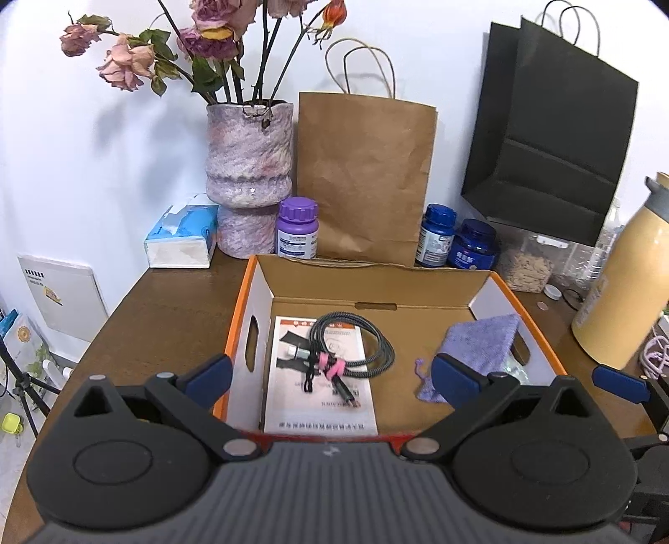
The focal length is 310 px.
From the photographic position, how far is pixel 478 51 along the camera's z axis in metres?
0.371

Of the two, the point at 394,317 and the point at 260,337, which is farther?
the point at 394,317

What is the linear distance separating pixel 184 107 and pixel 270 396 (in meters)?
0.497

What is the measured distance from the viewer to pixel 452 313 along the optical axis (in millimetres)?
429

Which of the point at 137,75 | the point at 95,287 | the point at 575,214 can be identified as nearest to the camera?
the point at 137,75

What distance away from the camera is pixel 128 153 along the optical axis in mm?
496

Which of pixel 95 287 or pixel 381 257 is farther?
pixel 95 287

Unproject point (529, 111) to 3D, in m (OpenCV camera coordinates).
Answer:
(0.278, -0.237, 0.331)

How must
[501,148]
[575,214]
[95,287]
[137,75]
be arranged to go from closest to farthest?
[137,75], [501,148], [575,214], [95,287]

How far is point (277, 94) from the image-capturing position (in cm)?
44.0

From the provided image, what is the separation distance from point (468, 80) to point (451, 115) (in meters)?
0.072

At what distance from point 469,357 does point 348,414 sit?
15.1cm

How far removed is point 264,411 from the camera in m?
0.262

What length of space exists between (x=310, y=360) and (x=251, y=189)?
0.256m

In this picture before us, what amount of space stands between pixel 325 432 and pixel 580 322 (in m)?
0.453

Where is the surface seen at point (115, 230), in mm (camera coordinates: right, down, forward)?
(-506, -113, 595)

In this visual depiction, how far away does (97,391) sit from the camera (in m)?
0.071

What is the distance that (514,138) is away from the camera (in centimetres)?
35.4

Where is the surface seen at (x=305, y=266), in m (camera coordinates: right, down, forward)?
(-0.033, -0.015, 0.383)

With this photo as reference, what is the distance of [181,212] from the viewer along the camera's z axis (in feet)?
1.479

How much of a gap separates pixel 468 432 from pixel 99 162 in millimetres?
751

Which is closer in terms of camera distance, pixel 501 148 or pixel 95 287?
pixel 501 148

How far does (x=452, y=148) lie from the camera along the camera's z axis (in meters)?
0.477
